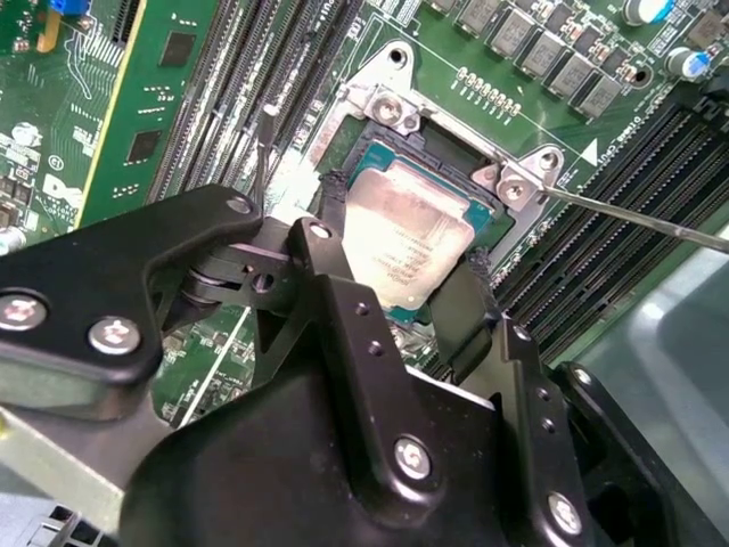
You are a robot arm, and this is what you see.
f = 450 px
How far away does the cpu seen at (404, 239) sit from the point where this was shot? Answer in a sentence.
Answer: Along the camera's viewing axis, the cpu seen at (404, 239) is 5.7 inches out.
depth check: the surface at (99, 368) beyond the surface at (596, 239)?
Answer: Nope.
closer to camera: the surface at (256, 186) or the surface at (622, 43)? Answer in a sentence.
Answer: Comparing the surface at (256, 186) with the surface at (622, 43), the nearer to the camera is the surface at (622, 43).
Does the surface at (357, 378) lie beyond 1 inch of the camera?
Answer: Yep.
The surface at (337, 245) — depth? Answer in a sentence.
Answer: Measured from the camera, the surface at (337, 245) is 4.3 inches away.
